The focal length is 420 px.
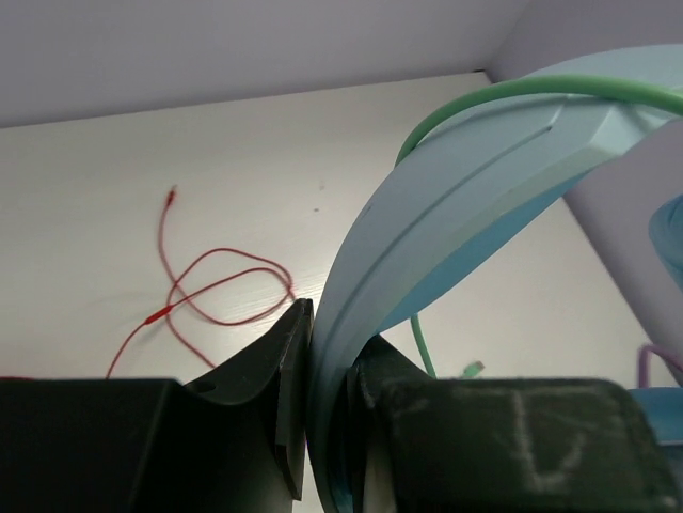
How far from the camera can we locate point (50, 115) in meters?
0.58

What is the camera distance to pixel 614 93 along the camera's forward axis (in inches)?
2.86

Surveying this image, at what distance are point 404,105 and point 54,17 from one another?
54.1cm

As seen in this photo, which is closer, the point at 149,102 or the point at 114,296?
the point at 114,296

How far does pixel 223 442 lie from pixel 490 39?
932 millimetres

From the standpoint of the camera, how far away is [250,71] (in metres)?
0.65

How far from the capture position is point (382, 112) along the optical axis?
759 mm

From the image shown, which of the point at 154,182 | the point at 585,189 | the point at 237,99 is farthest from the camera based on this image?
the point at 585,189

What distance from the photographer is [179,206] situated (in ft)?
1.92

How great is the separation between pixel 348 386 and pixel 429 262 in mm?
30

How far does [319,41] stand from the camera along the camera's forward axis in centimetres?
65.0

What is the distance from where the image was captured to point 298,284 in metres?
0.59

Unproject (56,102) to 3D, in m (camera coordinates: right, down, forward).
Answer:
(-0.397, -0.220, 0.568)

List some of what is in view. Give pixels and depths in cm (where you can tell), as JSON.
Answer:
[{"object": "loose red cable", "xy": [213, 289]}, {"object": "pale blue headband", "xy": [459, 192], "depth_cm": 7.9}]

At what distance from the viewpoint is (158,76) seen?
23.44 inches

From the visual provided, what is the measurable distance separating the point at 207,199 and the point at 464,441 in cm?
61.6

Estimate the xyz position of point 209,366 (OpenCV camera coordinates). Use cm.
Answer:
(-16.7, 12.8, 51.5)

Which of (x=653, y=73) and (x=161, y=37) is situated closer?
(x=653, y=73)
